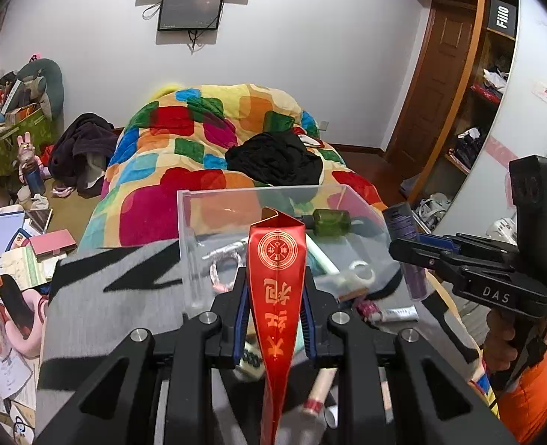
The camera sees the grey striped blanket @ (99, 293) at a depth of twenty centimetres.
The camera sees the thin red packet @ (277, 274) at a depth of nine centimetres.
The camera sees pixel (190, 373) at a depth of five centimetres.
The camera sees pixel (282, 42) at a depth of one hundred thirty-one centimetres.
